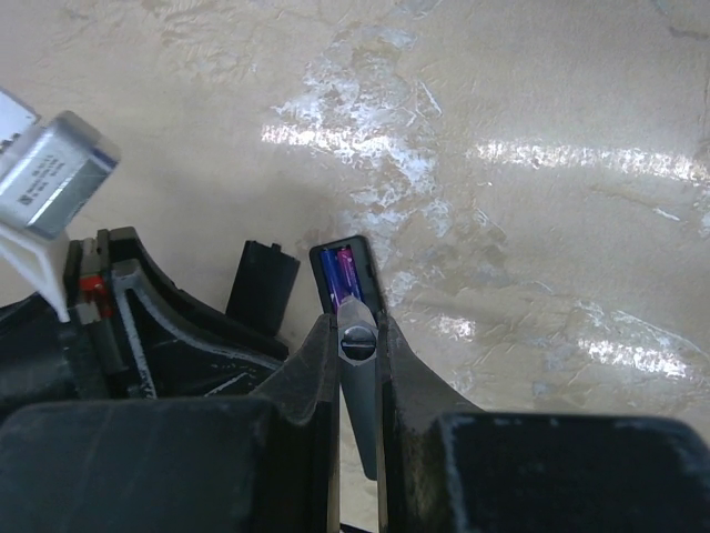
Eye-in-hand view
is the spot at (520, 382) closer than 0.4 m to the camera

yep

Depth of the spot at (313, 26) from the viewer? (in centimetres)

roughly 25.6 cm

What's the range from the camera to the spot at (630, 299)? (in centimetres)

roughly 22.7 cm

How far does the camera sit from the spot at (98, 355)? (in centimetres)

roughly 18.0 cm

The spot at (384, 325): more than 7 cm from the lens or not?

yep

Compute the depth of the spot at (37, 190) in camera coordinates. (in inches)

roughly 5.8 in

